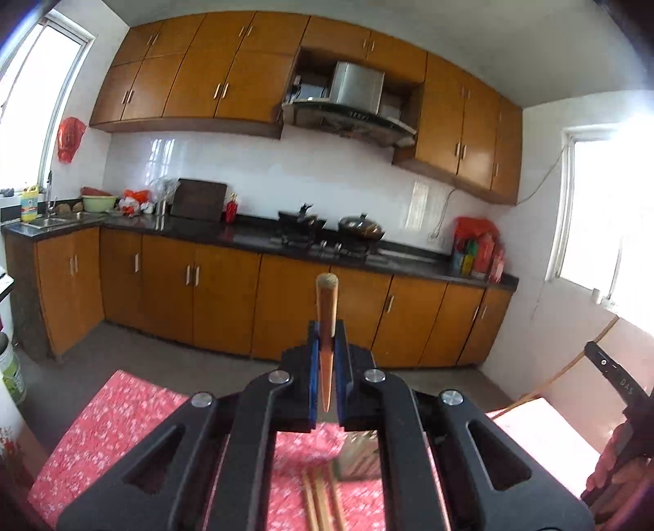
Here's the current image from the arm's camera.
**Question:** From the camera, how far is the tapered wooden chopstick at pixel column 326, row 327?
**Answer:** ~0.10 m

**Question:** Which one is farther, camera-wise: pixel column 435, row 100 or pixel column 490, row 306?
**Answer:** pixel column 490, row 306

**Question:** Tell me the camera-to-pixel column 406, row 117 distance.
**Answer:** ~1.61 m

